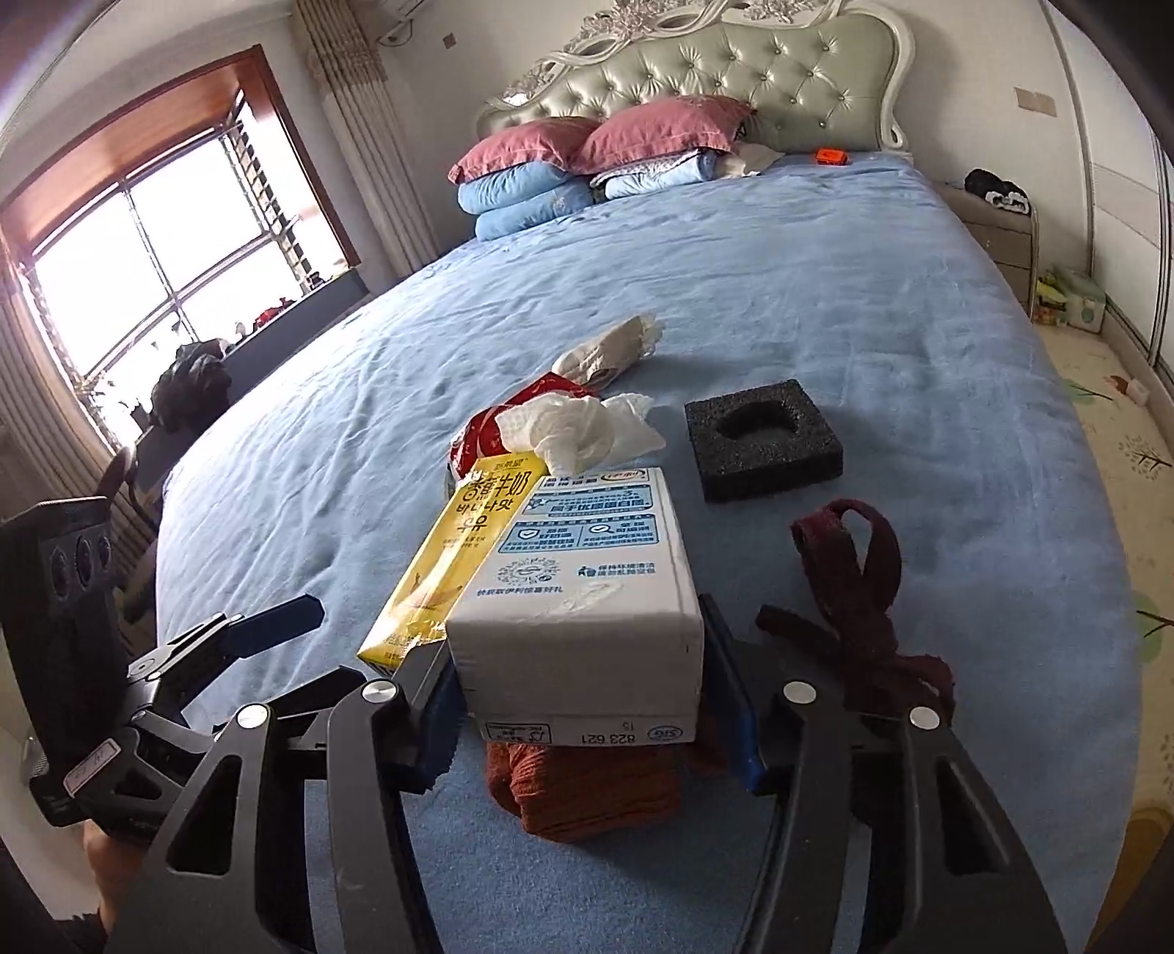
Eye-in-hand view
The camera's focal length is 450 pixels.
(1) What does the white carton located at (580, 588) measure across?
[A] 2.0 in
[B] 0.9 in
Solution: [A]
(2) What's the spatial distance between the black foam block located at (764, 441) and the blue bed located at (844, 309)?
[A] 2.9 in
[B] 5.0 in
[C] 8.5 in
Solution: [C]
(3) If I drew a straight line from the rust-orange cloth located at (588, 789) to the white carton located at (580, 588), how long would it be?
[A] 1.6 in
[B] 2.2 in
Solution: [B]
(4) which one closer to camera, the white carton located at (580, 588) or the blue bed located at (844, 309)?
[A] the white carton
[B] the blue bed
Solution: [A]
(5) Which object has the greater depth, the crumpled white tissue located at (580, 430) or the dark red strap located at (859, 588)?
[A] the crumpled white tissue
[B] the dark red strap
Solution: [A]
